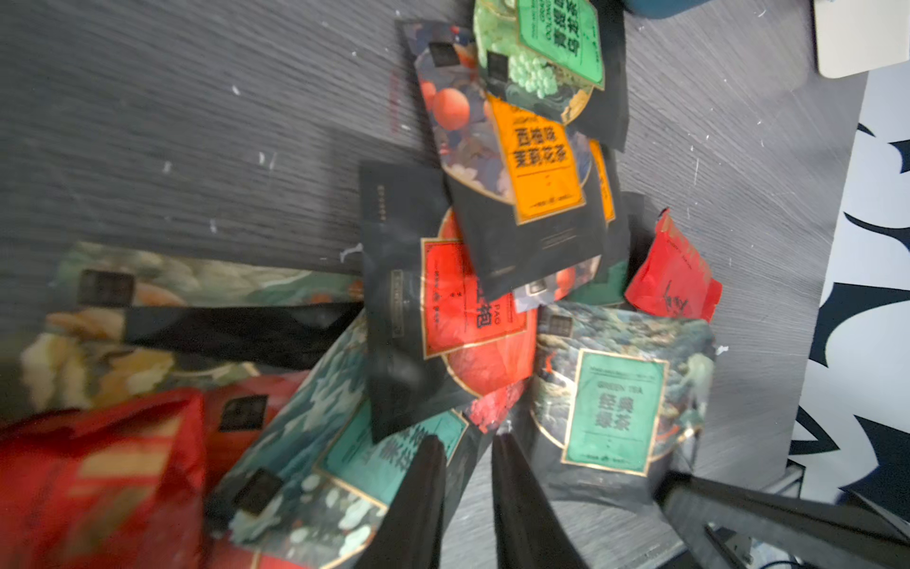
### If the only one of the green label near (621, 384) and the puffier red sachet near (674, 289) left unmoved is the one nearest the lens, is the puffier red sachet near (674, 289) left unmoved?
no

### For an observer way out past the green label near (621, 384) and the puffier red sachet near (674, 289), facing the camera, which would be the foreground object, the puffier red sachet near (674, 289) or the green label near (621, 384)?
the puffier red sachet

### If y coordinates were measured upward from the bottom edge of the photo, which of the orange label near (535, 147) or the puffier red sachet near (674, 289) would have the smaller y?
the puffier red sachet

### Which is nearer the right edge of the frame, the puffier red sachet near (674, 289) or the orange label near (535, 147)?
the puffier red sachet

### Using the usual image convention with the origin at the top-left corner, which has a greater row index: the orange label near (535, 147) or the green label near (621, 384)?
the green label

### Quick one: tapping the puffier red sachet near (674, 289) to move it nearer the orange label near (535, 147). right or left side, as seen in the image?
right

